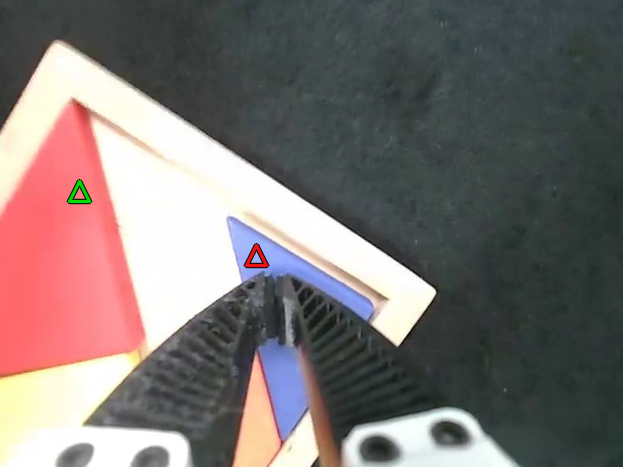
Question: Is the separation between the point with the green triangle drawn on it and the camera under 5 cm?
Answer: no

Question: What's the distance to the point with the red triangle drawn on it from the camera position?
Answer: around 13.3 cm

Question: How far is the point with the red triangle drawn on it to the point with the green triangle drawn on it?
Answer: around 5.0 cm

